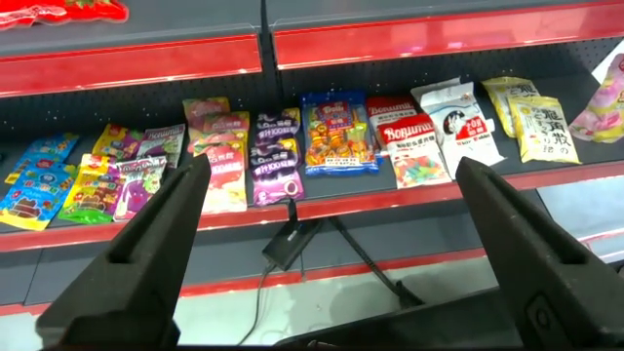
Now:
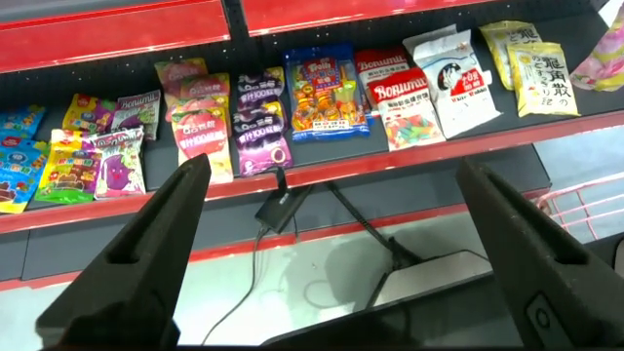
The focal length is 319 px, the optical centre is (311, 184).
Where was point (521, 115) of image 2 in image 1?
[524, 161]
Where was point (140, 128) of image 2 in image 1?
[164, 156]
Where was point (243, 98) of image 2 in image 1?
[261, 135]
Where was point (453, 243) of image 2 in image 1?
[461, 291]
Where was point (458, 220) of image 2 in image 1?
[466, 268]
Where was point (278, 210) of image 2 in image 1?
[286, 246]
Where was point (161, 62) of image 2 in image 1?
[189, 99]
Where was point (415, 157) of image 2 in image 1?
[422, 196]
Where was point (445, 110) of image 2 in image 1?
[450, 153]
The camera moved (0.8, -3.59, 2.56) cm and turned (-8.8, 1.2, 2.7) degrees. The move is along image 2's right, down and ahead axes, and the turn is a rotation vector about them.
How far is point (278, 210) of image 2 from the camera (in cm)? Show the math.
Same point in image 1: (286, 246)
Lens distortion: small
Without the rotation = (286, 246) rotated by (8.8, -1.2, -2.7) degrees = (282, 198)
Parallax in y = 198 − 210 = -12 px
Pixels from centre = 198 − 184 = 14 px
Depth = (focal length × move down − pixels from centre × move ahead) ÷ parallax = (319 × (-3.59) − 14 × 2.56) ÷ (-12) = (-1145.21 − 35.84) ÷ (-12) = -1181.05 ÷ (-12) = 98.4 cm
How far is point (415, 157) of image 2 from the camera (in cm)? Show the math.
Same point in image 1: (422, 196)
Lens distortion: small
Without the rotation = (422, 196) rotated by (8.8, -1.2, -2.7) degrees = (415, 142)
Parallax in y = 142 − 157 = -15 px
Pixels from centre = 142 − 184 = -42 px
Depth = (focal length × move down − pixels from centre × move ahead) ÷ parallax = (319 × (-3.59) − (-42) × 2.56) ÷ (-15) = (-1145.21 − (-107.52)) ÷ (-15) = -1037.69 ÷ (-15) = 69.2 cm
